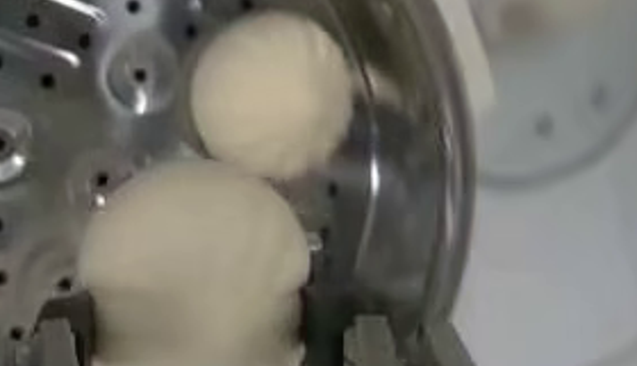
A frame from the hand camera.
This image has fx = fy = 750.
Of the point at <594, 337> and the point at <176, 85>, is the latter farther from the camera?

No

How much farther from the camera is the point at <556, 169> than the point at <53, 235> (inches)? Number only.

12.1

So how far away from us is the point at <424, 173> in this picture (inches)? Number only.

14.1

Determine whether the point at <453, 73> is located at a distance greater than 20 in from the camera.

No

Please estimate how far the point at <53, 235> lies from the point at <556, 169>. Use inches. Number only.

17.0

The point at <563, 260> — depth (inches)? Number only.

26.1

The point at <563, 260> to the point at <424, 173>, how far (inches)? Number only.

13.5

